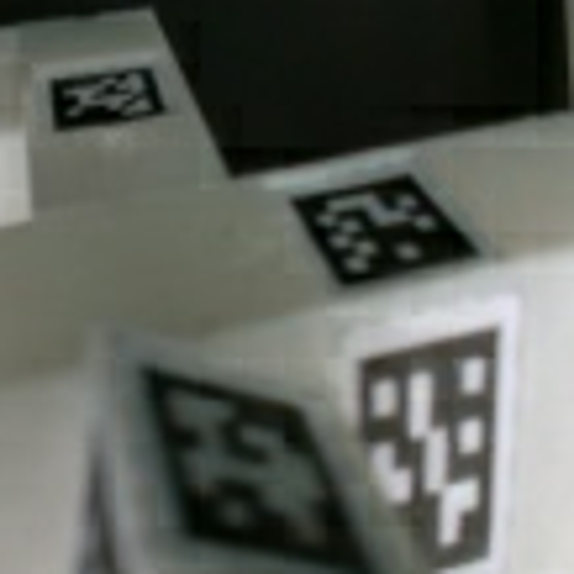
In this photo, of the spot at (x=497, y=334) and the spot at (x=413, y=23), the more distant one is the spot at (x=413, y=23).
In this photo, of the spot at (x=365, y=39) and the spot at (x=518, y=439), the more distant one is the spot at (x=365, y=39).
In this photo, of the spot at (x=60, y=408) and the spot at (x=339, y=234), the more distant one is the spot at (x=339, y=234).
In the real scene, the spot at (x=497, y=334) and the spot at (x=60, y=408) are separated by 6 cm, point to point.
